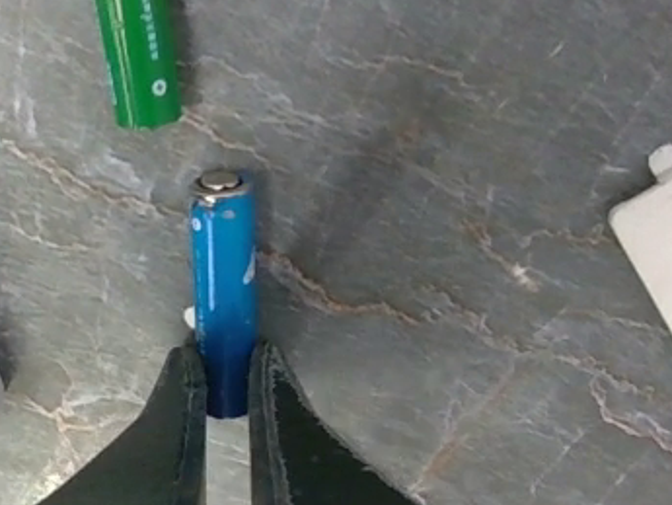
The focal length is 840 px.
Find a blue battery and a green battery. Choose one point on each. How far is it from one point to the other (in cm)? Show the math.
Blue battery: at (223, 194), depth ~ 12.9 cm
Green battery: at (137, 36), depth ~ 11.8 cm
Difference in the image plane ~ 2.4 cm
Depth difference = 12.9 - 11.8 = 1.1 cm
Distance = sqrt(difference in the image plane**2 + depth difference**2) = sqrt(2.4**2 + 1.1**2) = 2.6 cm
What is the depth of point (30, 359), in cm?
15.5
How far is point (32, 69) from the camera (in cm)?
13.1
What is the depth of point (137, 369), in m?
0.155
